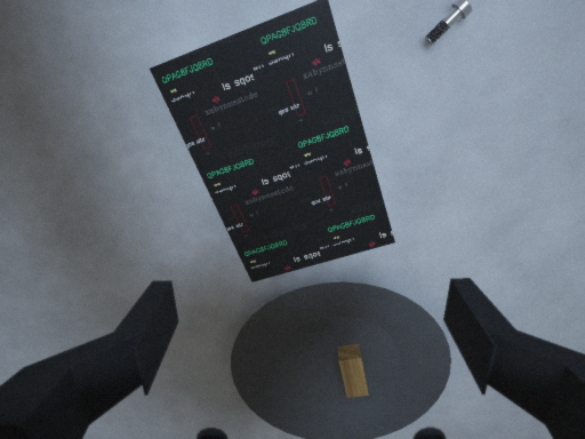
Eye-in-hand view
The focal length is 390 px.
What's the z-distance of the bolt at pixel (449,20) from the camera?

Roughly 24.8cm.

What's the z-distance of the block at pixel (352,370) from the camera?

Roughly 36.8cm.

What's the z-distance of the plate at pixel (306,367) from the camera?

Roughly 39.3cm.

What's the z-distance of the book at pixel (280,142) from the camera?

Roughly 26.3cm.

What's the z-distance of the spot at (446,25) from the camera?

Roughly 25.0cm.

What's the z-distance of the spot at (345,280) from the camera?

Roughly 35.0cm.

